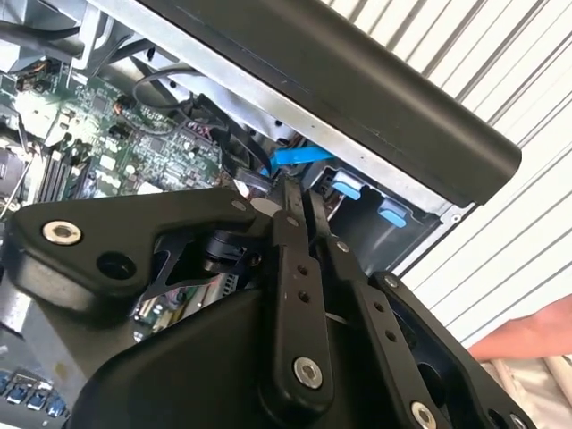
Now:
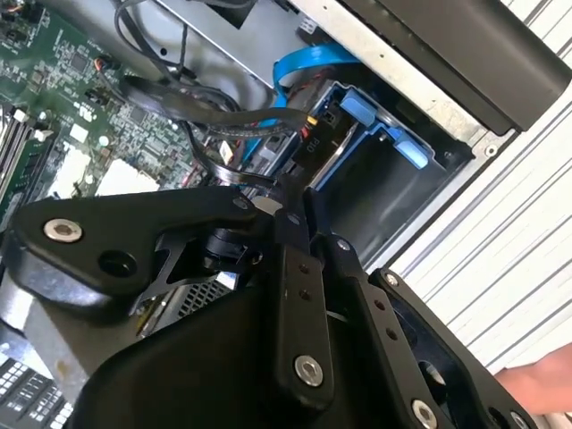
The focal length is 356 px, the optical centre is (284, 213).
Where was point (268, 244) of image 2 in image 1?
on the gripper
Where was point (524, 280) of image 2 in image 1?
[514, 259]
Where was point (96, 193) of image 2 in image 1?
hidden
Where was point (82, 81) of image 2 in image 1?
[104, 119]
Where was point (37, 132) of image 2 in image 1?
[73, 169]
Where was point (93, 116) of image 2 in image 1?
[118, 147]
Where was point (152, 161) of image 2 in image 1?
[174, 181]
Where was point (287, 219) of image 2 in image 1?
on the gripper
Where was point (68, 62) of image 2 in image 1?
[90, 103]
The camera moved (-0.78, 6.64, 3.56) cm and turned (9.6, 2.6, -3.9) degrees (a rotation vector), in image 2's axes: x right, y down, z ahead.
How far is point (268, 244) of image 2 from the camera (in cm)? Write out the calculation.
In image 1: it moves with the camera, so can't triangulate
Depth by eye ≈ 10.7 cm
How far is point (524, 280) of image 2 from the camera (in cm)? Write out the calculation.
In image 1: (514, 259)
Lens distortion: small
Without the rotation = (514, 259) rotated by (-9.6, -2.6, 3.9) degrees = (495, 335)
Parallax in y = 335 − 280 = 55 px
Pixels from centre = 335 − 213 = 122 px
Depth = (focal length × move down − pixels from centre × move ahead) ÷ parallax = (356 × 6.64 − 122 × 3.56) ÷ 55 = (2363.84 − 434.32) ÷ 55 = 1929.52 ÷ 55 = 35.1 cm
